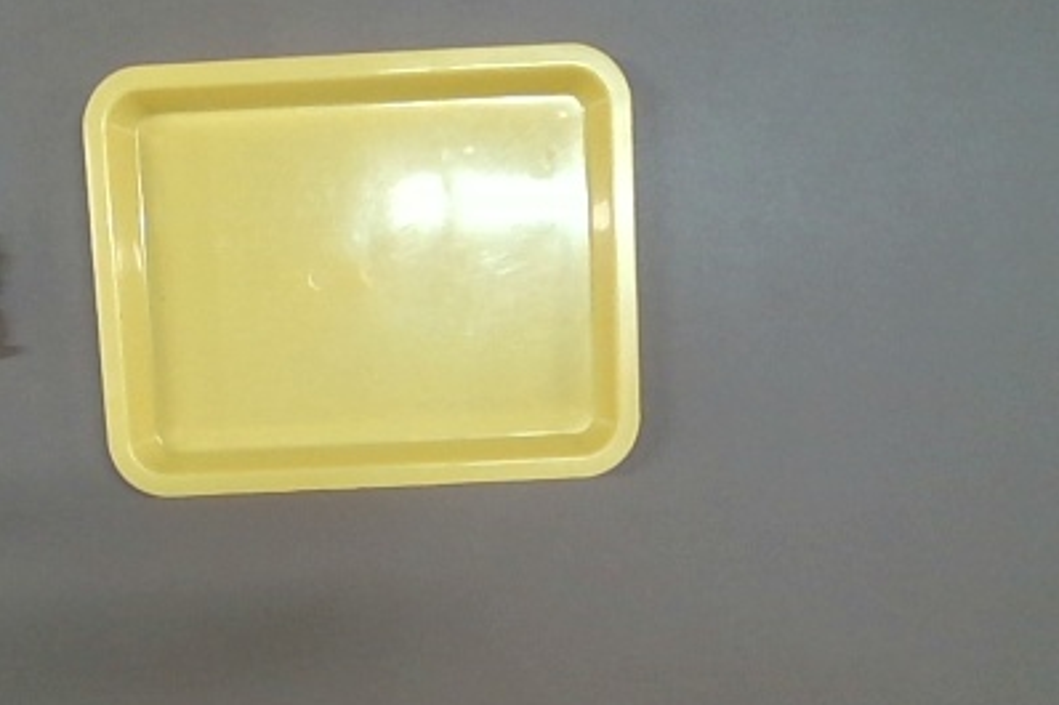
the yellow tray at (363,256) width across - 0.33 meters
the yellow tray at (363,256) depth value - 0.66 meters
